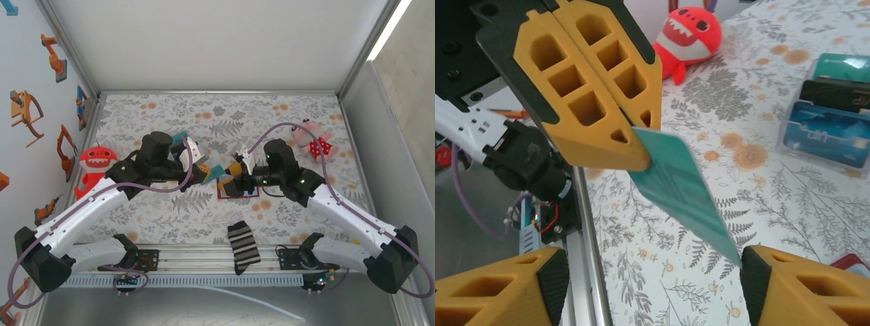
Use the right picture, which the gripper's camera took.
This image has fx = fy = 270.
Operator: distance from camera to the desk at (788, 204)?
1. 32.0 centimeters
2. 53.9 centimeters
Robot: 1. 32.0 centimeters
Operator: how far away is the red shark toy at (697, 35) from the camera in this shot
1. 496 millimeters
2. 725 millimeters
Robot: 1. 496 millimeters
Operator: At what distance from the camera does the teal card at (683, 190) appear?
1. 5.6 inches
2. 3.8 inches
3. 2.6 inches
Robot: 2. 3.8 inches
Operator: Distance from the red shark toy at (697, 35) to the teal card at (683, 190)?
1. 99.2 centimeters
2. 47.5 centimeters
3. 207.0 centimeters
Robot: 2. 47.5 centimeters
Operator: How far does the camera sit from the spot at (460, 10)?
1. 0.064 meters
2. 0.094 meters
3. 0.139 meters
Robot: 2. 0.094 meters
